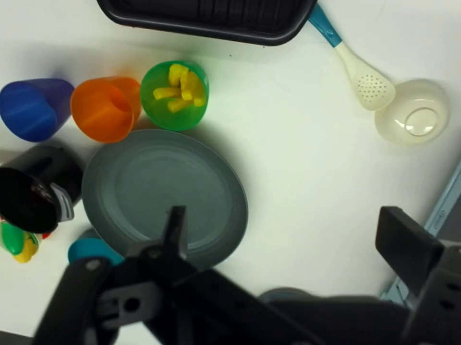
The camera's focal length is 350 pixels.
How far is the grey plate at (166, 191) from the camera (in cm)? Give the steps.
True size ≈ 25.0 cm
Opposite edges: (82, 181), (248, 210)
Size in the image = √((248 − 82)² + (210 − 181)²) = 169 px
Depth = focal length × true size ÷ size in the image = 350 × 25.0 ÷ 169 = 51.8 cm
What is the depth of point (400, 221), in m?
0.14
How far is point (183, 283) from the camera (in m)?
0.09
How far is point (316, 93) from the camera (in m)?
0.43
